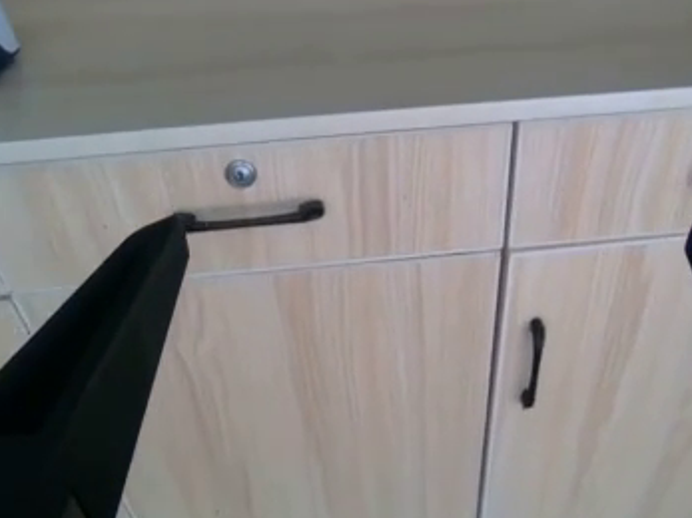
**Question:** Depth estimate for point (x=132, y=126), please. In centimeters, please. Reply in plain English.
**Answer:** 52.0 centimetres, roughly.

**Question:** what is distance of point (x=377, y=423) to the camera
In centimeters, please. Reply in plain English.
**Answer:** About 78.1 centimetres.

**Question:** Find the distance between point (x=649, y=66) and the camera. In centimeters, please. Reply in plain English.
**Answer:** Looks like 55.5 centimetres.

